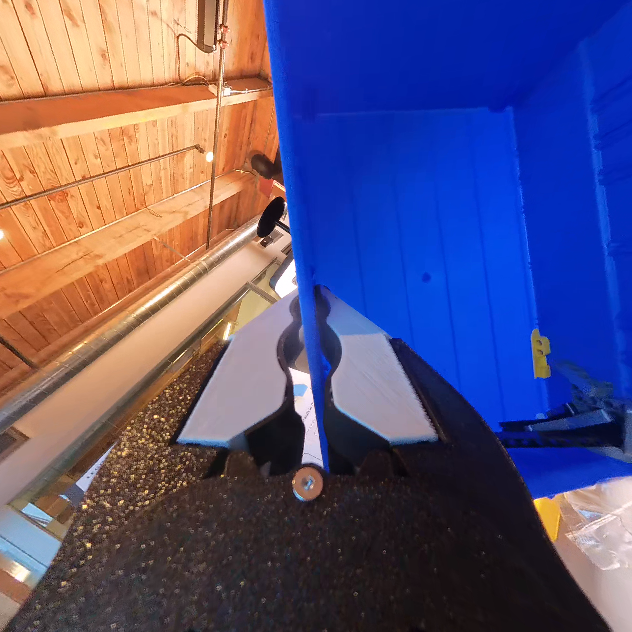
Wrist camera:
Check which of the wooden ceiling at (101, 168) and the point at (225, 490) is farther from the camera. wooden ceiling at (101, 168)
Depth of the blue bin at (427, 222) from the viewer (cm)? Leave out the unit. 20.8
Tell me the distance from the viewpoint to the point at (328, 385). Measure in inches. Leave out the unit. 3.1
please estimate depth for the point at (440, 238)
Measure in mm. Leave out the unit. 209
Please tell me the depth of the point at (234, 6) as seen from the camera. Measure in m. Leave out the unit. 2.713
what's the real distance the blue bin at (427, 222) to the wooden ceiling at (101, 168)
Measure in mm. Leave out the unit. 3288
